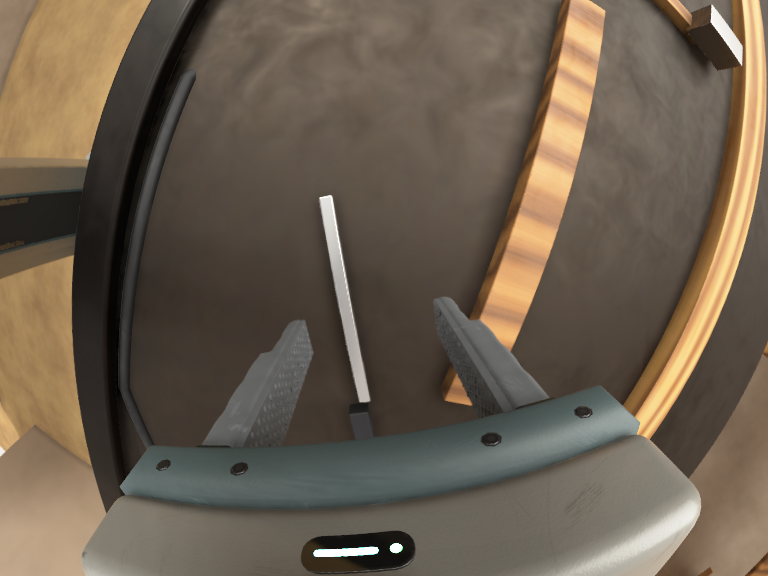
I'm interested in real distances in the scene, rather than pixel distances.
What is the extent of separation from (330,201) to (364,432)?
0.25m

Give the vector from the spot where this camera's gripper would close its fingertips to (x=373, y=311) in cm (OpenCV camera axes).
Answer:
(-0.3, 0.0, 13.6)

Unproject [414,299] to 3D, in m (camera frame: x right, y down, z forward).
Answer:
(0.031, 0.012, 0.341)

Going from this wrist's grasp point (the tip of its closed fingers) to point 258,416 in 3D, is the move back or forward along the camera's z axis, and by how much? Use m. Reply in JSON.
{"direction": "back", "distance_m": 0.099}

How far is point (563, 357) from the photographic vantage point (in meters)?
0.37

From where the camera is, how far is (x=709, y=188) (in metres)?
0.32

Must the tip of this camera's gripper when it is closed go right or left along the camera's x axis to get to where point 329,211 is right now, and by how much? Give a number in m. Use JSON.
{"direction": "left", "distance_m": 0.043}

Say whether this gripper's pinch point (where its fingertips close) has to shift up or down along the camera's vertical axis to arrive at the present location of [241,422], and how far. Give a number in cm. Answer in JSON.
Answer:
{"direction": "down", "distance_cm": 2.2}

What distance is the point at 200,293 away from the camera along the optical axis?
0.33 m

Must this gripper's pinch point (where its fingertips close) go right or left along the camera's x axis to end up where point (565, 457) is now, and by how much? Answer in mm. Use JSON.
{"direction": "right", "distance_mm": 45}

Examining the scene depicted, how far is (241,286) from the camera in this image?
1.078 ft

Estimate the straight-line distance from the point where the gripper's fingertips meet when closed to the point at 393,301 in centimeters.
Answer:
13.5

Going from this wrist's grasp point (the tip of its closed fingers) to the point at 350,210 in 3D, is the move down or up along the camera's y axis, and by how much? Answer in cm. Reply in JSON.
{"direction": "up", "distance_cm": 9.9}

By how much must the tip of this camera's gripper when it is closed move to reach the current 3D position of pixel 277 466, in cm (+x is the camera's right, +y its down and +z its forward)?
(-1.7, 1.7, -14.0)

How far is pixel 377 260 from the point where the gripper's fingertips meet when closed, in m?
0.13

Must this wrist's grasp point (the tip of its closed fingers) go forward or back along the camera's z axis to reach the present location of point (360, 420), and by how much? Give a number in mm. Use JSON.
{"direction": "forward", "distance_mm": 146}

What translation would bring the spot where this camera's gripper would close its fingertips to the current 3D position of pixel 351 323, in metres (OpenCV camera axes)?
(-0.024, 0.011, 0.121)

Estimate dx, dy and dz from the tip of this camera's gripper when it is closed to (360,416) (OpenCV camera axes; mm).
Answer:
(-18, 118, 144)
